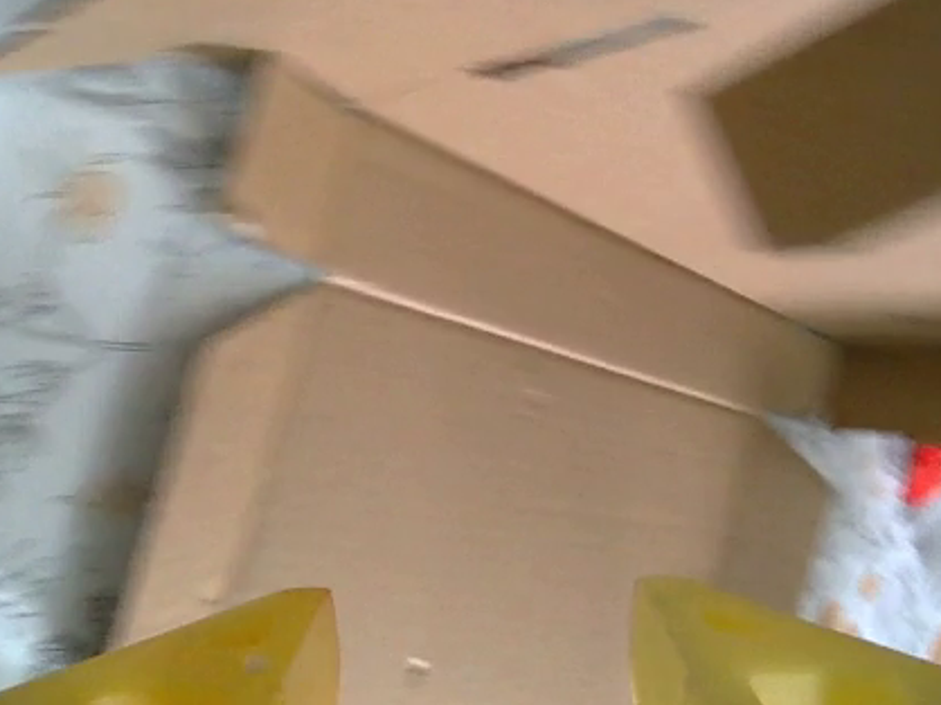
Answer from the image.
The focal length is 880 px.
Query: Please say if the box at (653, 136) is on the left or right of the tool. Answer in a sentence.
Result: To grasp the box at (653, 136), the jaws have to slide right.
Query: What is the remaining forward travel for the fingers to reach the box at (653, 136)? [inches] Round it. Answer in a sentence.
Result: The gripper's remaining advance to be level with the box at (653, 136) is 7 inches.
